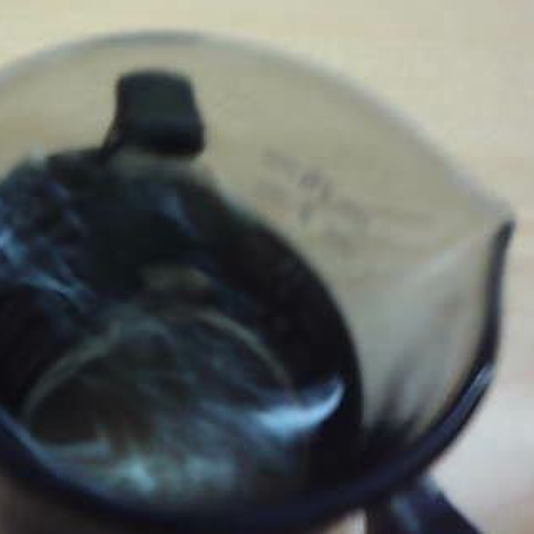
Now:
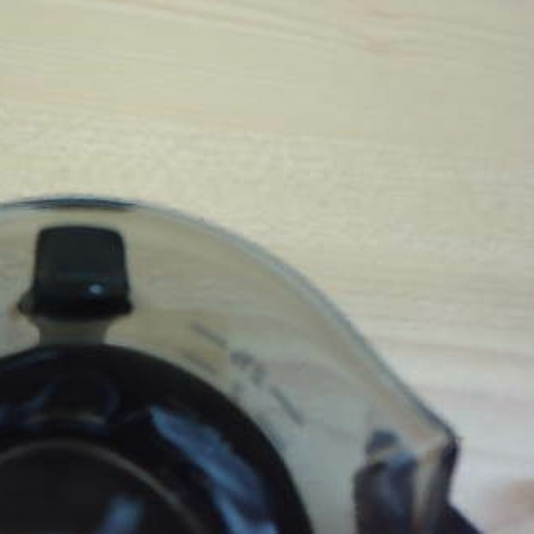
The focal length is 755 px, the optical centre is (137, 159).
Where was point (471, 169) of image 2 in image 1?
[520, 62]
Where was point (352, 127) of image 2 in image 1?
[401, 28]
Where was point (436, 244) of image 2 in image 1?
[486, 131]
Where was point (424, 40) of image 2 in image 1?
out of view
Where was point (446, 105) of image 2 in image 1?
[494, 5]
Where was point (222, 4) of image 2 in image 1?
out of view
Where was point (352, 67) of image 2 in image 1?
out of view
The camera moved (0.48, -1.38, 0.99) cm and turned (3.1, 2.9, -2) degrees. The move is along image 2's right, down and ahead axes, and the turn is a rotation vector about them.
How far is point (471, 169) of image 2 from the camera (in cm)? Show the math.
In image 1: (520, 62)
Lens distortion: small
Corrected for the turn = (520, 62) rotated by (-3.1, -2.9, 2) degrees = (474, 117)
Shift in y = 117 - 169 = -52 px
Pixels from centre = 117 - 159 = -42 px
Depth = (focal length * move down - pixels from centre * move ahead) / shift = (755 * (-1.38) - (-42) * 0.99) / (-52) = (-1041.9 - (-41.58)) / (-52) = -1000.32 / (-52) = 19.2 cm
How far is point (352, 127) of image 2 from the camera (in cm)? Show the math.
In image 1: (401, 28)
Lens distortion: small
Corrected for the turn = (401, 28) rotated by (-3.1, -2.9, 2) degrees = (361, 80)
Shift in y = 80 - 127 = -47 px
Pixels from centre = 80 - 159 = -79 px
Depth = (focal length * move down - pixels from centre * move ahead) / shift = (755 * (-1.38) - (-79) * 0.99) / (-47) = (-1041.9 - (-78.21)) / (-47) = -963.69 / (-47) = 20.5 cm
